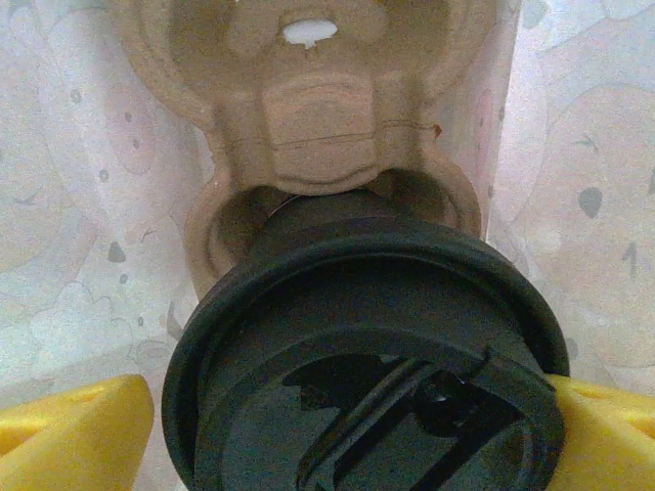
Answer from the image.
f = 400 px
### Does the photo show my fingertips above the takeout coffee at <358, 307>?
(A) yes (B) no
(B) no

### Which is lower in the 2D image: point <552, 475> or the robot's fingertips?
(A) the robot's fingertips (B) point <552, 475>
(B) point <552, 475>

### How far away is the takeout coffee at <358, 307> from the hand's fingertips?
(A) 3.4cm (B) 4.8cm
(A) 3.4cm

